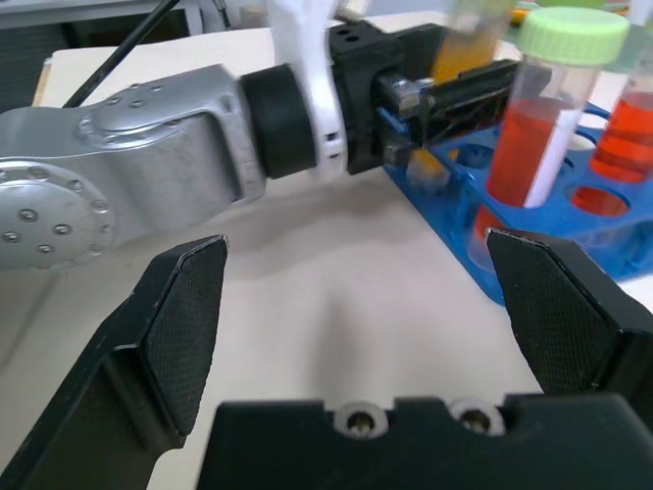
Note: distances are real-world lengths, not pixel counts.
How much distance lies between pixel (x=625, y=327) and pixel (x=339, y=382), point to point? Roughly is fine. Write numbers in words.
Answer: Twelve centimetres.
Can you tell if pixel (x=625, y=327) is closer to the camera than pixel (x=174, y=139)?
Answer: Yes.
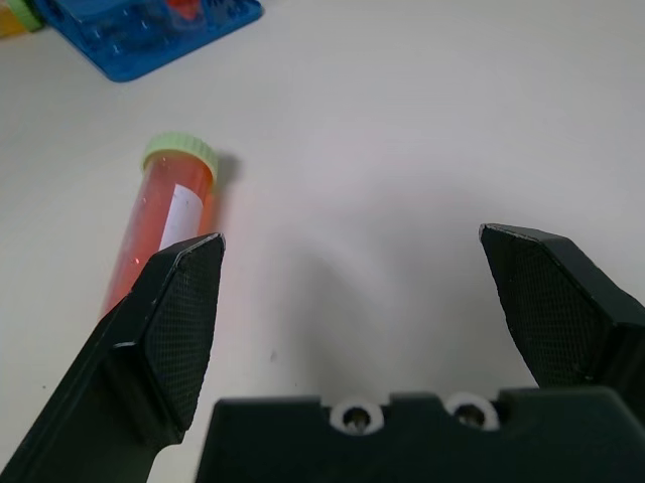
How much distance lies between pixel (x=169, y=333) and pixel (x=324, y=377), point to point? Roughly is fine. Write numbers in words.
Answer: Seven centimetres.
Can you tell if pixel (x=324, y=377) is closer to the camera than pixel (x=617, y=288)?
Answer: No.
